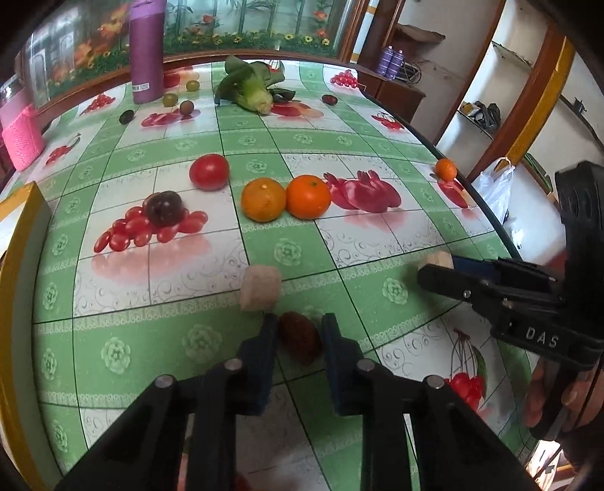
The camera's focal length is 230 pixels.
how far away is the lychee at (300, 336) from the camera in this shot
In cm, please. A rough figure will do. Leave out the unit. 11
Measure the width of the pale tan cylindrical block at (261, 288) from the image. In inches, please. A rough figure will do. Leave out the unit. 1
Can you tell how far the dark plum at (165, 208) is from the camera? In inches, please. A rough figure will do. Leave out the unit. 5
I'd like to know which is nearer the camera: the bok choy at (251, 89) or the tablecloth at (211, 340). tablecloth
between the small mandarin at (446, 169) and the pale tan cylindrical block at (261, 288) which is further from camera small mandarin
